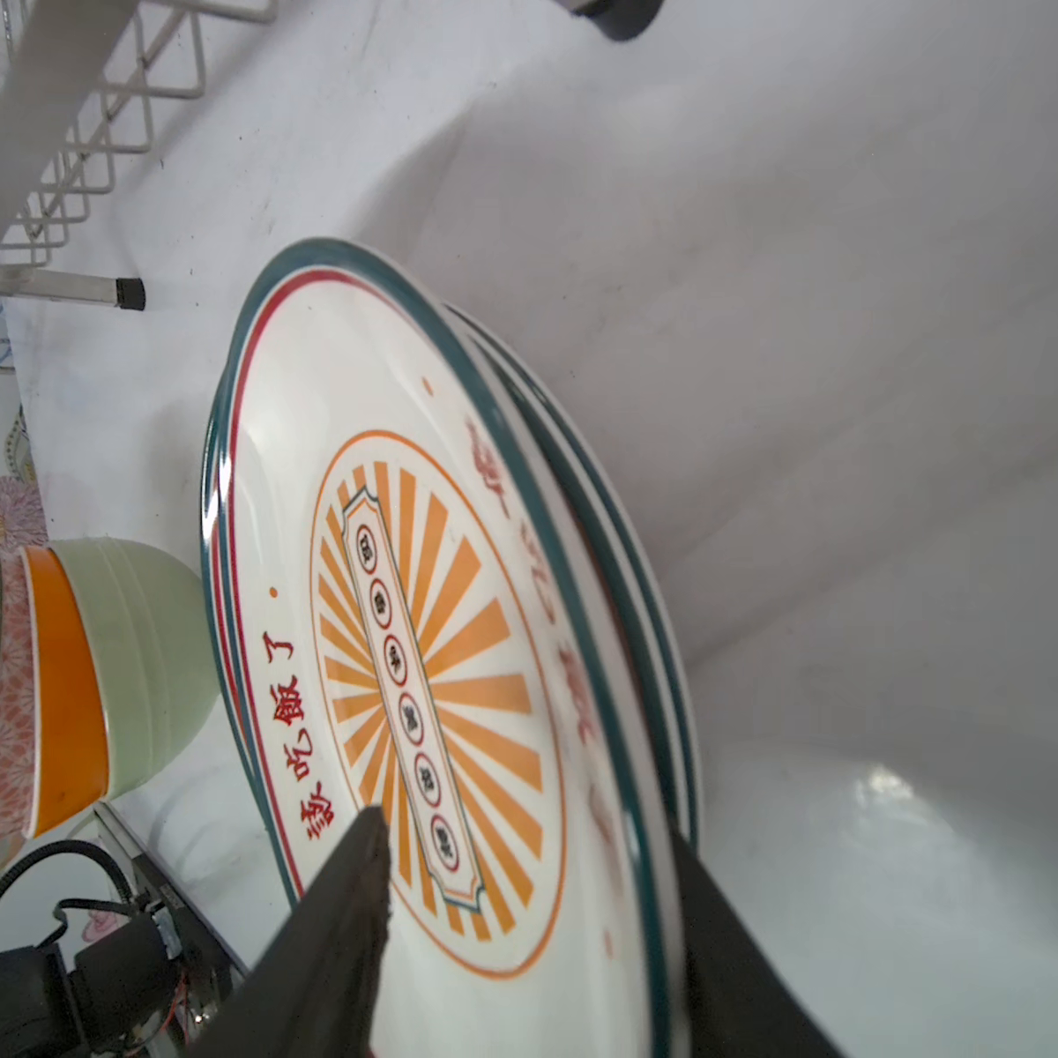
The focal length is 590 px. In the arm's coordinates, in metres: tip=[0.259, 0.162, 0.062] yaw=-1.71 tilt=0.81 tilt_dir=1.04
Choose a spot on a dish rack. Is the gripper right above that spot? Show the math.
Dish rack: at (71, 53)
Spot straight below the gripper: (660, 710)
Error right in the image ≈ -0.069 m
Error up in the image ≈ 0.117 m
Image right, in the arm's axes = (cos(yaw), sin(yaw)) = (cos(-1.71), sin(-1.71)) = (-0.139, -0.990)
Image up, in the arm's axes = (-sin(yaw), cos(yaw)) = (0.990, -0.139)
Move = error right × image right + error up × image up = -0.069 × (-0.139, -0.990) + 0.117 × (0.990, -0.139) = (0.125, 0.052) m
Goal = tip + move = (0.259, 0.162) + (0.125, 0.052) = (0.384, 0.214) m
Distance to move = √(0.125² + 0.052²) = 0.135 m
Lined up (within 0.02 m)? 0.135 ≥ 0.02, so no
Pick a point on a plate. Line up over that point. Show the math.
Plate: at (413, 629)
Spot straight below the gripper: (660, 710)
Error right in the image ≈ -0.063 m
Error up in the image ≈ 0.005 m
Image right, in the arm's axes = (cos(yaw), sin(yaw)) = (cos(-1.71), sin(-1.71)) = (-0.139, -0.990)
Image up, in the arm's axes = (-sin(yaw), cos(yaw)) = (0.990, -0.139)
Move = error right × image right + error up × image up = -0.063 × (-0.139, -0.990) + 0.005 × (0.990, -0.139) = (0.014, 0.062) m
Goal = tip + move = (0.259, 0.162) + (0.014, 0.062) = (0.273, 0.224) m
Distance to move = √(0.014² + 0.062²) = 0.064 m
Lined up before moving (within 0.02 m)? 0.064 ≥ 0.02, so no
